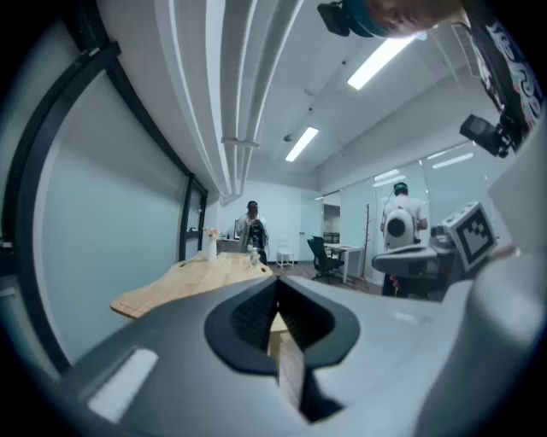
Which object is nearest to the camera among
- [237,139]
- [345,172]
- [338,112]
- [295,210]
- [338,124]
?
[237,139]

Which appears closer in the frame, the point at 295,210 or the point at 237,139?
the point at 237,139

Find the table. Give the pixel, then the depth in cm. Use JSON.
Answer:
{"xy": [192, 275], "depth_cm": 70.4}

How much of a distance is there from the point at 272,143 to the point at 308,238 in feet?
11.256

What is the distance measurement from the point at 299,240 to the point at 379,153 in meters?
3.594

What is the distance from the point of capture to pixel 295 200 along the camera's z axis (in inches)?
187.50

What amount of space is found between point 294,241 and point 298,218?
2.807 feet

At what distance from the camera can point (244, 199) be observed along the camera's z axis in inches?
165.81

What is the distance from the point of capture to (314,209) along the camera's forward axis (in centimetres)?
490.9

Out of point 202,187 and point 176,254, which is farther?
point 202,187

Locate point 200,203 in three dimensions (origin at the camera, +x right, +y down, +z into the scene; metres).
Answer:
(-1.599, -0.231, 2.534)

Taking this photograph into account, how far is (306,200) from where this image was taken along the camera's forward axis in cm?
490.1

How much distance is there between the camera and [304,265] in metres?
4.048

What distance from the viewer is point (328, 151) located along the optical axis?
3.903m

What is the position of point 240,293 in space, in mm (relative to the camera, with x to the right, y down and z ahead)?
(-23, 53, 76)

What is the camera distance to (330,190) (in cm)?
448.8

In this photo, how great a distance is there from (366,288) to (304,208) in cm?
330.2

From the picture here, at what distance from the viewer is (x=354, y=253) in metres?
2.933
